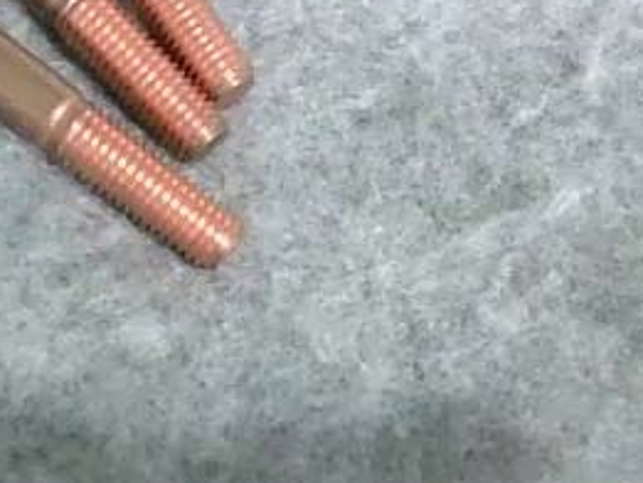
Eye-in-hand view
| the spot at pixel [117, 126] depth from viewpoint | 161 mm |
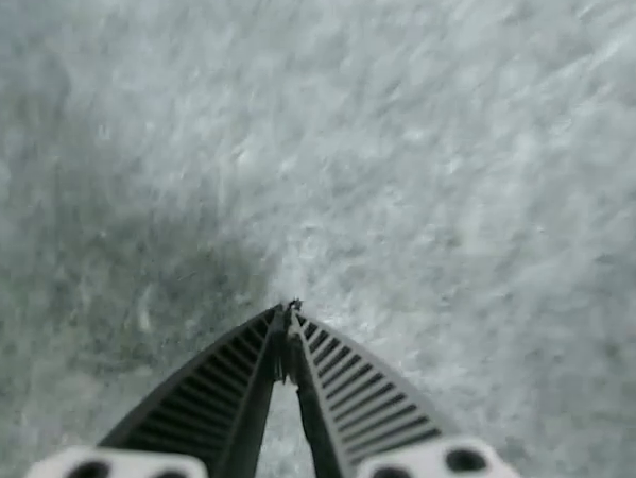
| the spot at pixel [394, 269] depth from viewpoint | 152 mm |
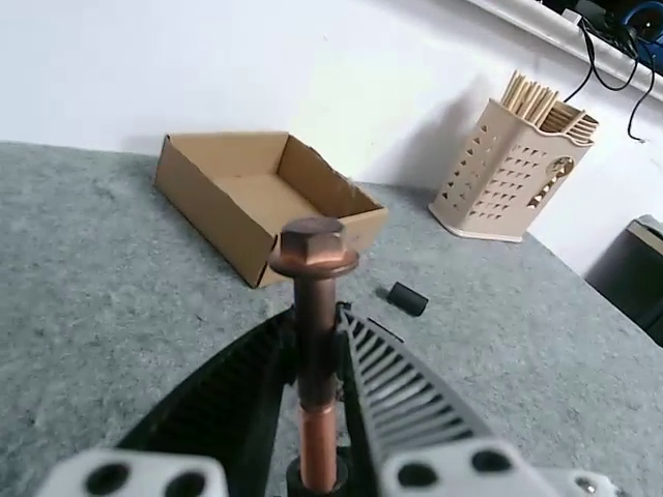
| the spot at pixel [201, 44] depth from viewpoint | 427 mm |
